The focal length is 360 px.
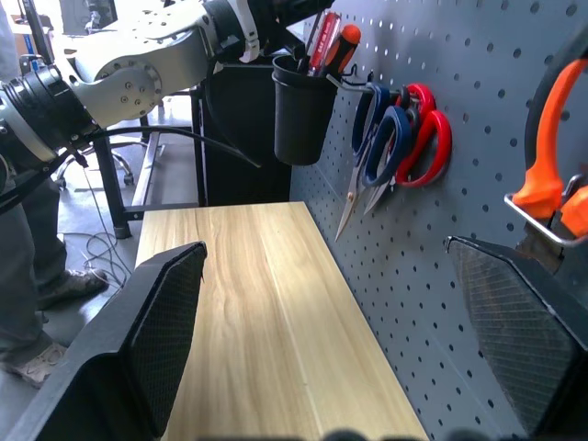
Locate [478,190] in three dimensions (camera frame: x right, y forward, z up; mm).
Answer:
(137, 263, 22)

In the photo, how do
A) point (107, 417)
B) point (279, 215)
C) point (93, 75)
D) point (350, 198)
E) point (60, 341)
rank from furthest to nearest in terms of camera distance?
point (60, 341) > point (279, 215) > point (350, 198) > point (93, 75) > point (107, 417)

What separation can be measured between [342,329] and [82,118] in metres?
0.354

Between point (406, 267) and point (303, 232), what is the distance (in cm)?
27.3

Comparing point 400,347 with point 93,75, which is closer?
point 93,75

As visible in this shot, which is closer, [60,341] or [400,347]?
[400,347]

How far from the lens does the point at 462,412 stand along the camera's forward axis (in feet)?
0.987

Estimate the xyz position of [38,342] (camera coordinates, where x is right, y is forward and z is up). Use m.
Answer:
(-0.724, 1.029, -0.348)

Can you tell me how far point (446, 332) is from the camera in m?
0.314

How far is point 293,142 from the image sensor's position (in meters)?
0.431

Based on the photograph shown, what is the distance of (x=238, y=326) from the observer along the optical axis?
44.2cm

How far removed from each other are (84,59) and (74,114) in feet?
0.134

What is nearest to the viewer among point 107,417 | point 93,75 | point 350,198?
point 107,417

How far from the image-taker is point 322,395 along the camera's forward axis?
0.372 meters

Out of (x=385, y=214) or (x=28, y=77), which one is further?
(x=385, y=214)

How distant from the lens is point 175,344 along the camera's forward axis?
0.258ft

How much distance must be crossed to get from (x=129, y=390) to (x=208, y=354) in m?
0.368

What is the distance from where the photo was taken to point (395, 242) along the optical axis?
38.6cm

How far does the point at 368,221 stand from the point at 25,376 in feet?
3.677

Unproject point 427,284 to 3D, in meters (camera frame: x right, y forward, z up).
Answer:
(0.127, 0.335, -0.058)

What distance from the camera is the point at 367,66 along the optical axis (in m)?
0.417

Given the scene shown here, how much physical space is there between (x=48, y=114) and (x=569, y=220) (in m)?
0.333

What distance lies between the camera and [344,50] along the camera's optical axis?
1.190 ft
